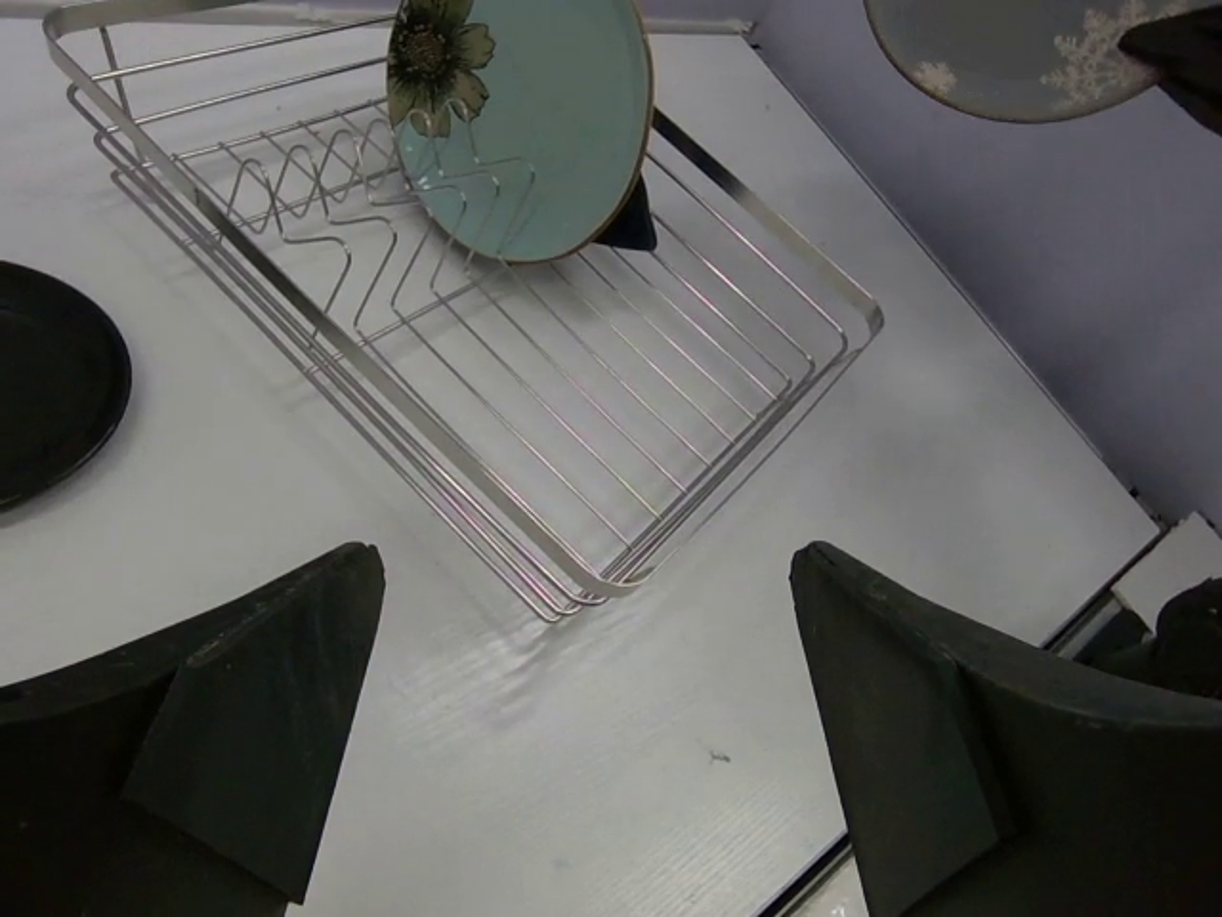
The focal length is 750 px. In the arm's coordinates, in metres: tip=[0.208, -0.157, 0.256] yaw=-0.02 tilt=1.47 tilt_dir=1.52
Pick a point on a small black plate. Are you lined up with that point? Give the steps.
Small black plate: pixel (65, 363)
Spot straight below the gripper: (410, 781)
Error right in the image ≈ -0.205 m
Error up in the image ≈ 0.185 m
Image right, in the arm's axes = (cos(yaw), sin(yaw)) = (cos(-0.02), sin(-0.02)) = (1.000, -0.020)
Image up, in the arm's axes = (-sin(yaw), cos(yaw)) = (0.020, 1.000)
Move = error right · image right + error up · image up = -0.205 · (1.000, -0.020) + 0.185 · (0.020, 1.000) = (-0.201, 0.189) m
Target = tip + move = (0.208, -0.157) + (-0.201, 0.189) = (0.007, 0.032) m
Length of the move = √((-0.201)² + 0.189²) = 0.276 m
Lined up (within 0.02 m)? 0.276 ≥ 0.02, so no
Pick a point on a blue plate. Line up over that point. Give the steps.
Blue plate: pixel (520, 100)
Spot straight below the gripper: (410, 781)
Error right in the image ≈ -0.005 m, after correcting for the viewing angle (in raw pixels, the point is right of the landing spot)
Error up in the image ≈ 0.386 m
Image right, in the arm's axes = (cos(yaw), sin(yaw)) = (cos(-0.02), sin(-0.02)) = (1.000, -0.020)
Image up, in the arm's axes = (-sin(yaw), cos(yaw)) = (0.020, 1.000)
Move = error right · image right + error up · image up = -0.005 · (1.000, -0.020) + 0.386 · (0.020, 1.000) = (0.003, 0.386) m
Target = tip + move = (0.208, -0.157) + (0.003, 0.386) = (0.211, 0.229) m
Length of the move = √(0.003² + 0.386²) = 0.386 m
Lined up to begin with (within 0.02 m)? 0.386 ≥ 0.02, so no
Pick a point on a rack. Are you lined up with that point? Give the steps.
Rack: pixel (575, 405)
Spot straight below the gripper: (410, 781)
Error right in the image ≈ 0.072 m
Error up in the image ≈ 0.239 m
Image right, in the arm's axes = (cos(yaw), sin(yaw)) = (cos(-0.02), sin(-0.02)) = (1.000, -0.020)
Image up, in the arm's axes = (-sin(yaw), cos(yaw)) = (0.020, 1.000)
Move = error right · image right + error up · image up = 0.072 · (1.000, -0.020) + 0.239 · (0.020, 1.000) = (0.077, 0.238) m
Target = tip + move = (0.208, -0.157) + (0.077, 0.238) = (0.285, 0.081) m
Length of the move = √(0.077² + 0.238²) = 0.250 m
Lined up (within 0.02 m)? 0.250 ≥ 0.02, so no
